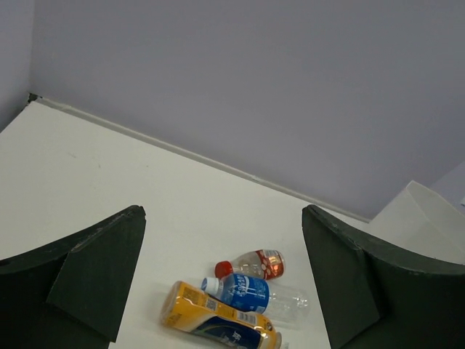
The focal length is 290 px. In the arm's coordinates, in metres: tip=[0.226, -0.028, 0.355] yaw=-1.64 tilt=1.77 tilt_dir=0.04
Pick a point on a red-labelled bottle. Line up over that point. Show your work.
Red-labelled bottle: pixel (265, 265)
Where the gripper would land: below the image
Gap right in the image ≈ 0.236 m
Gap up in the image ≈ 0.228 m
Image right, in the arm's axes = (cos(yaw), sin(yaw)) = (cos(-1.64), sin(-1.64)) = (-0.069, -0.998)
Image up, in the arm's axes = (-sin(yaw), cos(yaw)) = (0.998, -0.069)
Move = gap right × image right + gap up × image up = 0.236 × (-0.069, -0.998) + 0.228 × (0.998, -0.069) = (0.211, -0.251) m
New position = tip + move = (0.226, -0.028) + (0.211, -0.251) = (0.437, -0.279) m
Distance to move = √(0.211² + (-0.251)²) = 0.328 m
Lined up already (within 0.02 m)? 0.328 ≥ 0.02, so no
